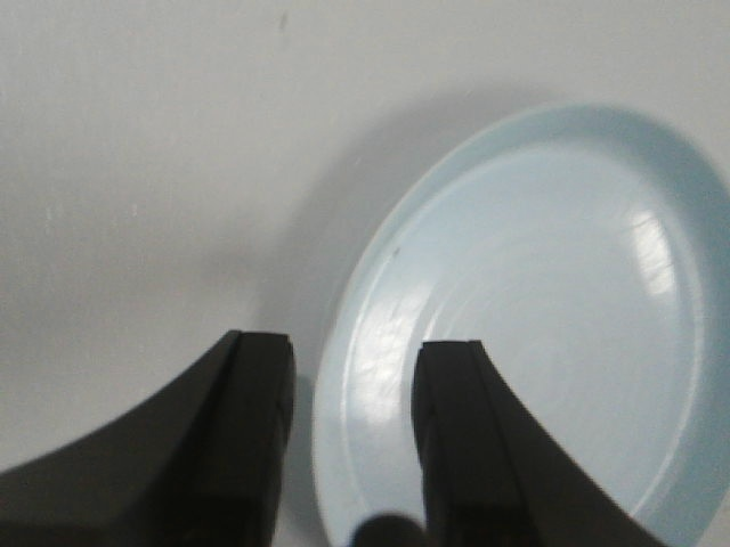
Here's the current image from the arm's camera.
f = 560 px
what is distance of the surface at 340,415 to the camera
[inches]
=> 7.1
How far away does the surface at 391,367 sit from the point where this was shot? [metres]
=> 0.185
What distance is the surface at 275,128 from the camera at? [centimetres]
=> 16.5
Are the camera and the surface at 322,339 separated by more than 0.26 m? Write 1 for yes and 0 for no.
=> 0
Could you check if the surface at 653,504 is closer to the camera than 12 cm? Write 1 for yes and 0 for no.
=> 0
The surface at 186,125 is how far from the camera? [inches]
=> 6.2
